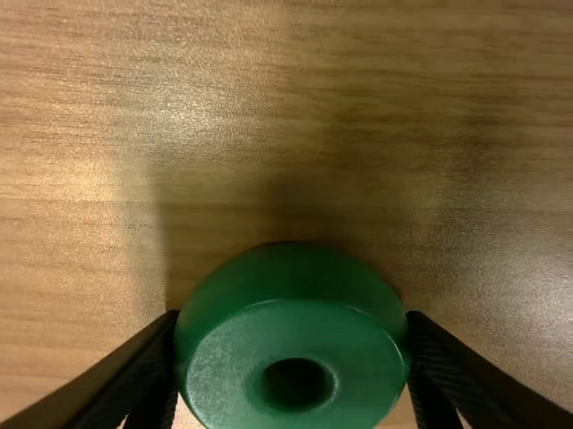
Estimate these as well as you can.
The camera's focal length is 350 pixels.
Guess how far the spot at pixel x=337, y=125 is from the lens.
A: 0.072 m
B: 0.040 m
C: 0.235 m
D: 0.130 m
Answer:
A
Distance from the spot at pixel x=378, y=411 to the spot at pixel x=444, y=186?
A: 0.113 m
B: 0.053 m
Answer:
B
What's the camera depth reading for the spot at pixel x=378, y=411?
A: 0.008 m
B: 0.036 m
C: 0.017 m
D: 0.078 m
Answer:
D
